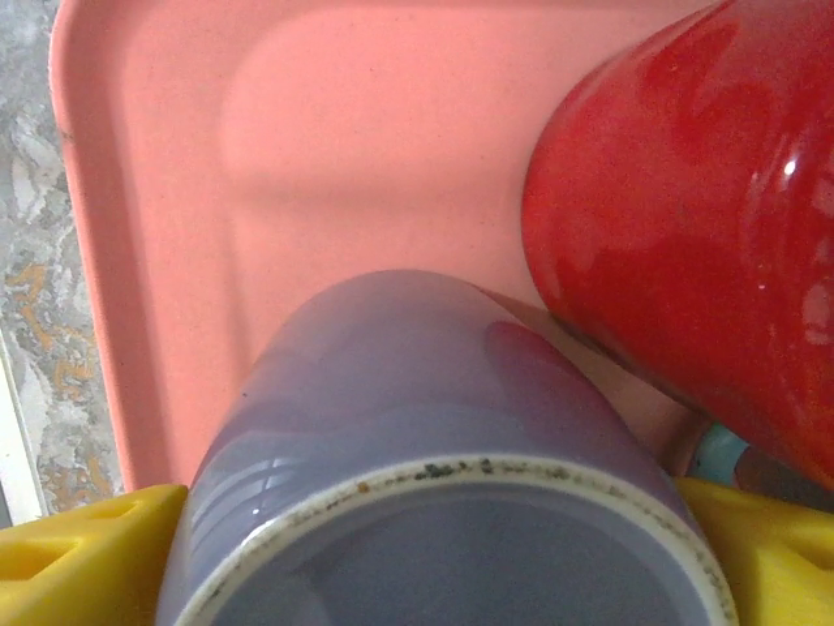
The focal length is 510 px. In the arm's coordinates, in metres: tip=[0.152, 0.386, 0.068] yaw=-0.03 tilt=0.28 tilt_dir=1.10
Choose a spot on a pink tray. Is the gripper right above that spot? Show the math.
Pink tray: at (157, 194)
Spot straight below the gripper: (401, 408)
Error right in the picture: about -0.058 m
Error up in the picture: about 0.059 m
Picture right, in the arm's axes = (cos(yaw), sin(yaw)) = (cos(-0.03), sin(-0.03)) = (1.000, -0.030)
Picture up, in the arm's axes = (-sin(yaw), cos(yaw)) = (0.030, 1.000)
Move = error right * picture right + error up * picture up = -0.058 * (1.000, -0.030) + 0.059 * (0.030, 1.000) = (-0.056, 0.061) m
Goal = tip + move = (0.152, 0.386) + (-0.056, 0.061) = (0.096, 0.447) m
Distance to move = sqrt((-0.056)^2 + 0.061^2) = 0.083 m
Lined up (within 0.02 m)? 0.083 >= 0.02, so no
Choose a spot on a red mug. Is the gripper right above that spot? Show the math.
Red mug: at (690, 221)
Spot straight below the gripper: (401, 408)
Error right in the picture: about 0.033 m
Error up in the picture: about 0.051 m
Picture right, in the arm's axes = (cos(yaw), sin(yaw)) = (cos(-0.03), sin(-0.03)) = (1.000, -0.030)
Picture up, in the arm's axes = (-sin(yaw), cos(yaw)) = (0.030, 1.000)
Move = error right * picture right + error up * picture up = 0.033 * (1.000, -0.030) + 0.051 * (0.030, 1.000) = (0.035, 0.050) m
Goal = tip + move = (0.152, 0.386) + (0.035, 0.050) = (0.187, 0.436) m
Distance to move = sqrt(0.035^2 + 0.050^2) = 0.061 m
Lined up (within 0.02 m)? 0.061 >= 0.02, so no
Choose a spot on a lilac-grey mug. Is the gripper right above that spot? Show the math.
Lilac-grey mug: at (417, 431)
Spot straight below the gripper: (401, 408)
Error right in the picture: about -0.004 m
Error up in the picture: about 0.027 m (measured parallel to the ground, though from here the point appears below the landing spot)
Picture right, in the arm's axes = (cos(yaw), sin(yaw)) = (cos(-0.03), sin(-0.03)) = (1.000, -0.030)
Picture up, in the arm's axes = (-sin(yaw), cos(yaw)) = (0.030, 1.000)
Move = error right * picture right + error up * picture up = -0.004 * (1.000, -0.030) + 0.027 * (0.030, 1.000) = (-0.003, 0.027) m
Goal = tip + move = (0.152, 0.386) + (-0.003, 0.027) = (0.149, 0.413) m
Distance to move = sqrt((-0.003)^2 + 0.027^2) = 0.027 m
Lined up (within 0.02 m)? 0.027 >= 0.02, so no
